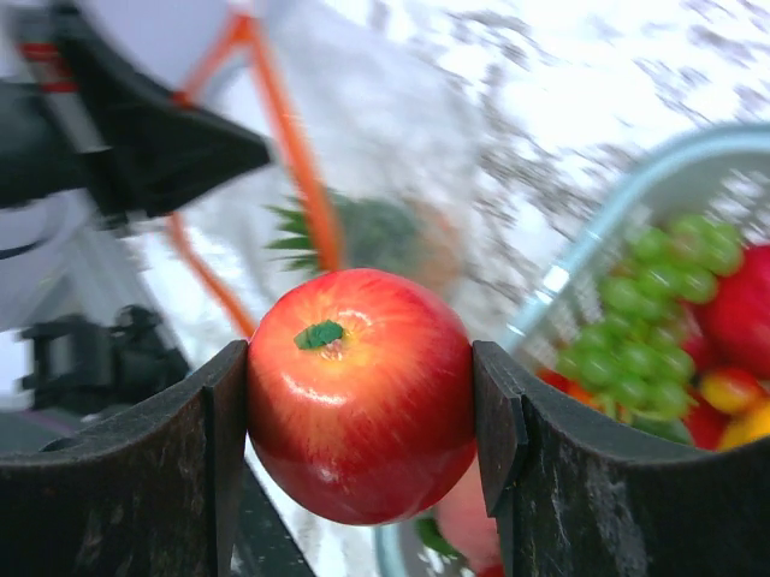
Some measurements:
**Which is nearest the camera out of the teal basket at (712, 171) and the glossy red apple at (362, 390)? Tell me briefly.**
The glossy red apple, I think.

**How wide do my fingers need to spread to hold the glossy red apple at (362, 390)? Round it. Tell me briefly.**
The glossy red apple at (362, 390): about 6 centimeters.

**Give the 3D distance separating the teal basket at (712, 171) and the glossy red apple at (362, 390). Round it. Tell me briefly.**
Straight line: 21 centimeters.

